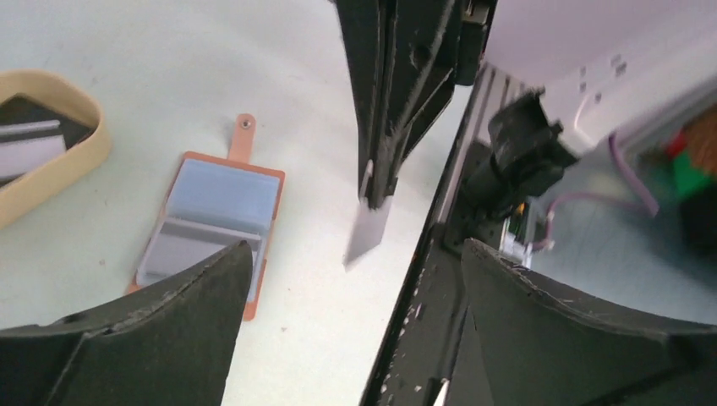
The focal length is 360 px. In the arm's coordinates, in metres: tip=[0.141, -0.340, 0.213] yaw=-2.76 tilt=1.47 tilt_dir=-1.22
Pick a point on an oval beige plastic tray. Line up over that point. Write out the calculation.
Oval beige plastic tray: pixel (41, 85)
Spot straight below the gripper: (286, 349)
Error right in the picture: about -0.253 m
Error up in the picture: about 0.206 m
Picture right, in the arm's axes = (cos(yaw), sin(yaw)) = (cos(-2.76), sin(-2.76)) = (-0.928, -0.372)
Picture up, in the arm's axes = (-sin(yaw), cos(yaw)) = (0.372, -0.928)
Move = error right * picture right + error up * picture up = -0.253 * (-0.928, -0.372) + 0.206 * (0.372, -0.928) = (0.311, -0.097) m
New position = tip + move = (0.141, -0.340) + (0.311, -0.097) = (0.452, -0.437) m
Distance to move = sqrt(0.311^2 + (-0.097)^2) = 0.326 m
Lined up already (within 0.02 m)? 0.326 >= 0.02, so no
